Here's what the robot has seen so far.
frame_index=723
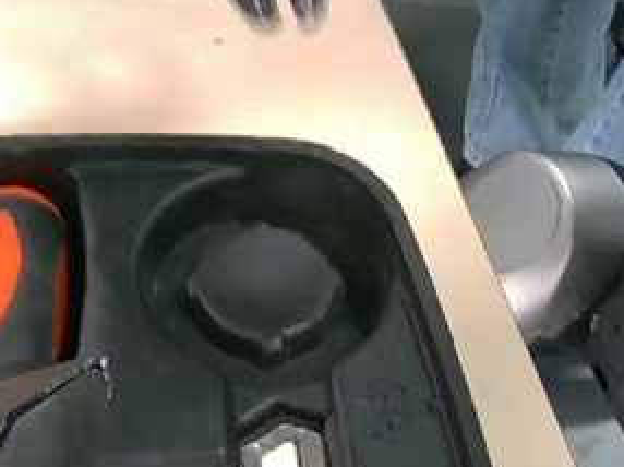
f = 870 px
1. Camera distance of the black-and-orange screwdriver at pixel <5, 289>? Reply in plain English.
Depth: 18.4cm.
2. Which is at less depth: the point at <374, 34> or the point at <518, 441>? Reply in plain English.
The point at <518, 441> is closest.
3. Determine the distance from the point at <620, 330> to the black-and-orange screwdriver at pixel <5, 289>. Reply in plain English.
About 27.3cm apart.
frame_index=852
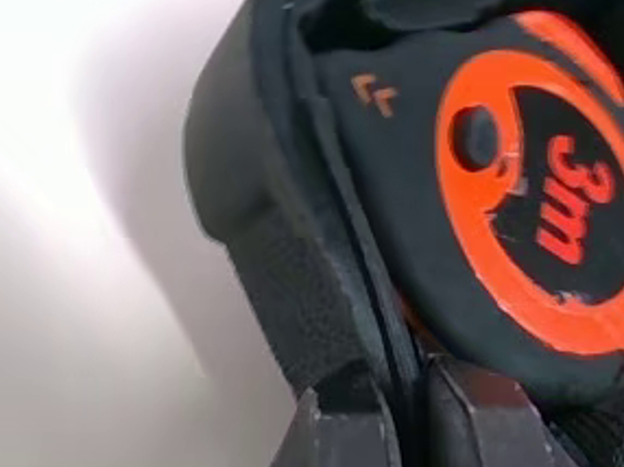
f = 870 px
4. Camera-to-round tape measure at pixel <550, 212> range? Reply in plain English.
Close to 11.8cm.
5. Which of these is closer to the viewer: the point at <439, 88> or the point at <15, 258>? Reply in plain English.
The point at <439, 88> is the nearer one.
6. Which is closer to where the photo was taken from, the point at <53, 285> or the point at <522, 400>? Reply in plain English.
That's the point at <522, 400>.
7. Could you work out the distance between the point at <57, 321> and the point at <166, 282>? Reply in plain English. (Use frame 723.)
Around 2.6cm.
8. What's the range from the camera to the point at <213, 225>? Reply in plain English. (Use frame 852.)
Maybe 11.7cm.
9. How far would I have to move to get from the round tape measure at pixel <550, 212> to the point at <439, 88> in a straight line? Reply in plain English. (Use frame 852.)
Close to 2.3cm.
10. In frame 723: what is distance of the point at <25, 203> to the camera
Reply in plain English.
Roughly 20.1cm.
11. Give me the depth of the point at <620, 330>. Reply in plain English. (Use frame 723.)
36.9cm or so.
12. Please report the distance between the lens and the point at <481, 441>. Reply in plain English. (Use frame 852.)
7.4cm or so.
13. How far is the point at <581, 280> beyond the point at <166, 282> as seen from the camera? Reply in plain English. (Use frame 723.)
Just about 19.3cm.
